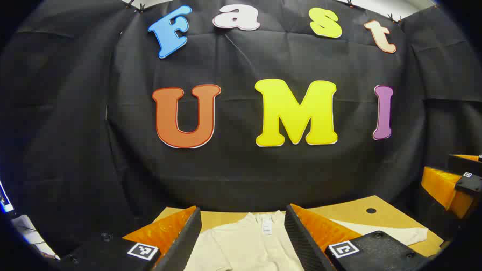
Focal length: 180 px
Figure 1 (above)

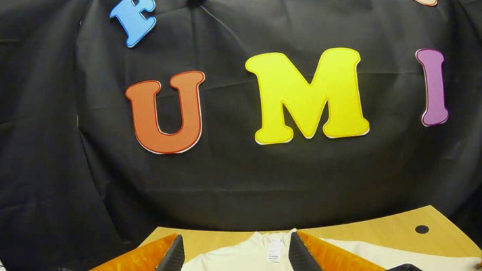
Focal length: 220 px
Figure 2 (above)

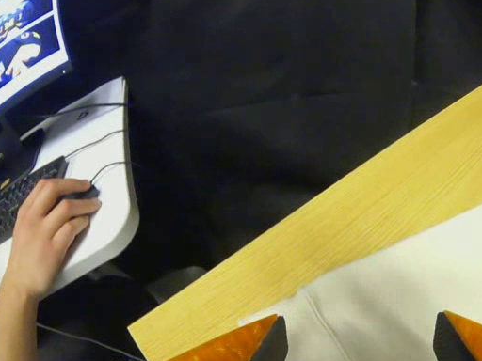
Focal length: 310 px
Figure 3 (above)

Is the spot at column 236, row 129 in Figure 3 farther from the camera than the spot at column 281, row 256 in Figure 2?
yes
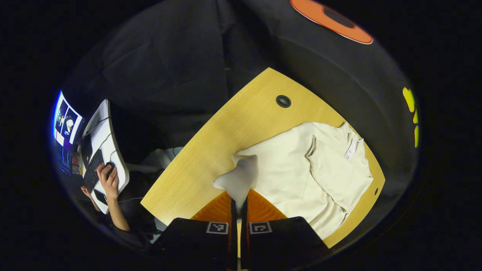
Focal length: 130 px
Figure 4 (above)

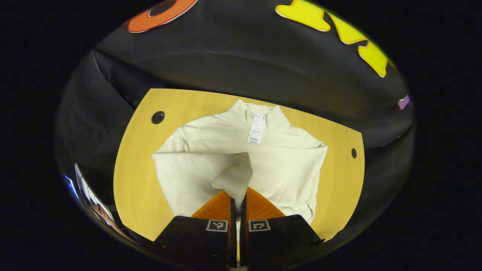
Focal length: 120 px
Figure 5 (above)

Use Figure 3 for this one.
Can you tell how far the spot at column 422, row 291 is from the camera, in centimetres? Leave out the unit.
17.1
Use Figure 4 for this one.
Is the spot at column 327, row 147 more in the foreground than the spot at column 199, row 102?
yes
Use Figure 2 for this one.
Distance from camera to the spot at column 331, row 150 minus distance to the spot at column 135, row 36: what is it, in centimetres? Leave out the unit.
-10.0
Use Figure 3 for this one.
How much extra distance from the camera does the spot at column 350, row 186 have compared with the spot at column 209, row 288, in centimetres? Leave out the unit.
3.9
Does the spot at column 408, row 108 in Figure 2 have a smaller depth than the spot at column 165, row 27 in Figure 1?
yes
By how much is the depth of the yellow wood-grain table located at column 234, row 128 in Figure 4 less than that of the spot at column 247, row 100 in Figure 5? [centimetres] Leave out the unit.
5.7
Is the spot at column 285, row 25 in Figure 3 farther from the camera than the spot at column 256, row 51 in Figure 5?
yes
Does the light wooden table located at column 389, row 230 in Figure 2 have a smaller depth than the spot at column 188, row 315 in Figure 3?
no
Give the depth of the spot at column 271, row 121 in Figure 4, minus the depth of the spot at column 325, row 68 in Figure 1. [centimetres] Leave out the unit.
-30.0
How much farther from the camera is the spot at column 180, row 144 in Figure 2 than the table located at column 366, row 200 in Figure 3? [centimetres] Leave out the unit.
45.1
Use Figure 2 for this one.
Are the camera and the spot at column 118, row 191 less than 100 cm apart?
yes
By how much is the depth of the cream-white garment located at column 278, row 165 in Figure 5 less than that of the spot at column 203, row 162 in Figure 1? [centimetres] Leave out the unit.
38.9
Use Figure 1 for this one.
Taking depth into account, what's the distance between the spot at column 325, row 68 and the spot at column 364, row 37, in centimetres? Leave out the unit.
43.1
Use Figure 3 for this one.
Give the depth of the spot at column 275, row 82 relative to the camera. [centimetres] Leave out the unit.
70.0
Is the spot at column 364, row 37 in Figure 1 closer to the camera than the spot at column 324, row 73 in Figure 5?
no
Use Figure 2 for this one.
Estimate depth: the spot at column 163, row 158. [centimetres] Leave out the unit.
73.0
